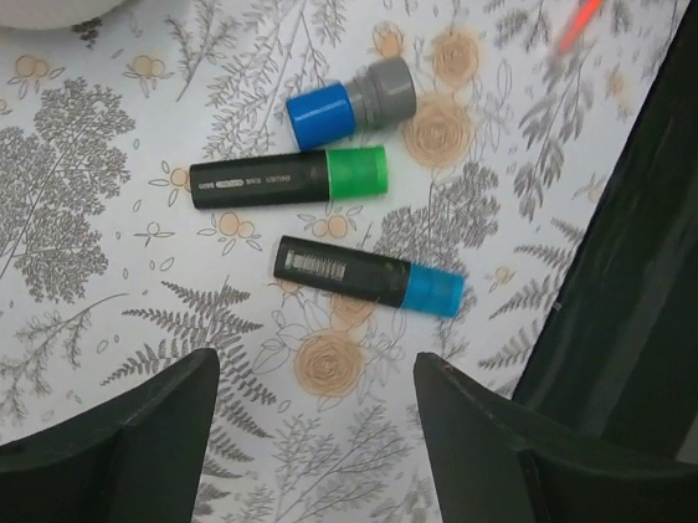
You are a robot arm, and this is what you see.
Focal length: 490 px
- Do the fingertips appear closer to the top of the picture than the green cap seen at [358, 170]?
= nope
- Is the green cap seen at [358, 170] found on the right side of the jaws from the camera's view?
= yep
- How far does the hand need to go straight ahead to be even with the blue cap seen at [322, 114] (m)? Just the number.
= 0.147
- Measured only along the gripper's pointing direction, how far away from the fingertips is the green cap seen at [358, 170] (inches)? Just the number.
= 5.4
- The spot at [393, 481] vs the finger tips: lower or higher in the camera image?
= lower
